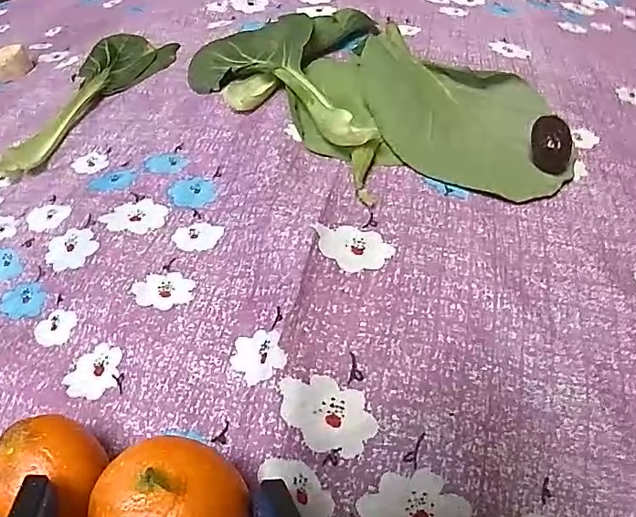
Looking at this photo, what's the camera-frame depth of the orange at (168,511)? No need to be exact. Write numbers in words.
ten centimetres
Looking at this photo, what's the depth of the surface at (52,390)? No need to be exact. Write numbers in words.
fifteen centimetres
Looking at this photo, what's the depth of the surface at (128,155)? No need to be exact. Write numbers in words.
twenty-five centimetres
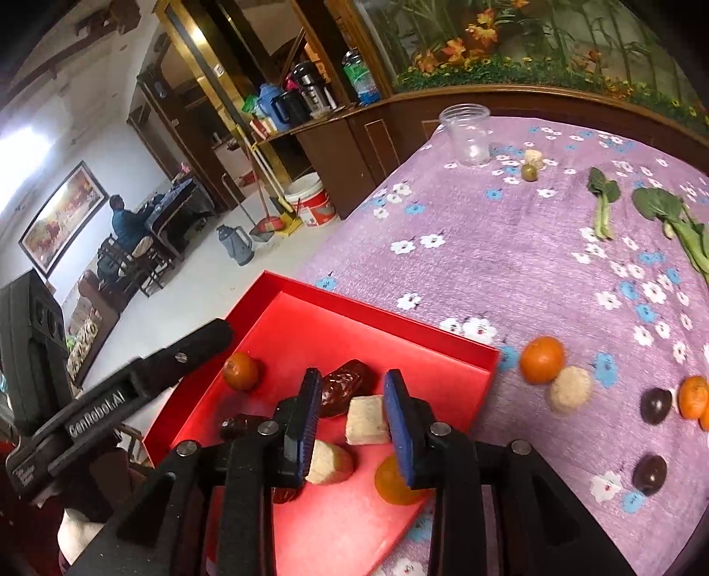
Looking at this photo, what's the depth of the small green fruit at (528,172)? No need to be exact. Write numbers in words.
twenty-six centimetres
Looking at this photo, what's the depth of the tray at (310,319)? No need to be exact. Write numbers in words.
twenty-six centimetres
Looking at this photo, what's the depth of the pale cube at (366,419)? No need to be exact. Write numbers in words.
fifteen centimetres
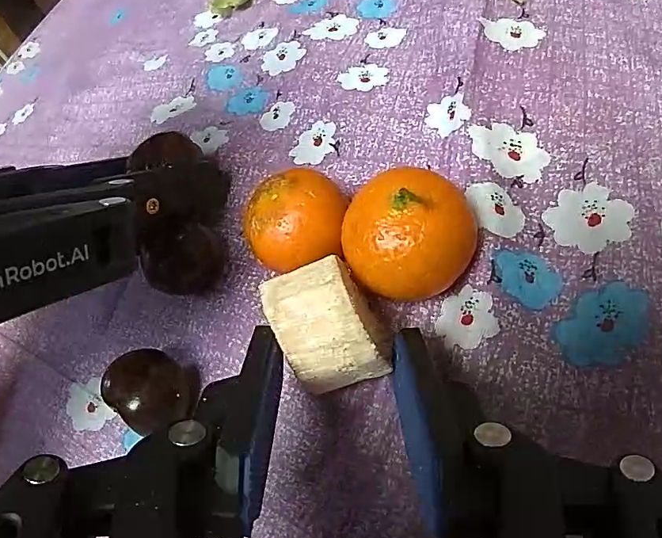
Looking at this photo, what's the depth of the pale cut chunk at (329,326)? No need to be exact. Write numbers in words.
twelve centimetres
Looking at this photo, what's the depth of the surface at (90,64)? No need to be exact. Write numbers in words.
thirty centimetres
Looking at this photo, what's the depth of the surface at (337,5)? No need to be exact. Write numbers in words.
twenty-two centimetres
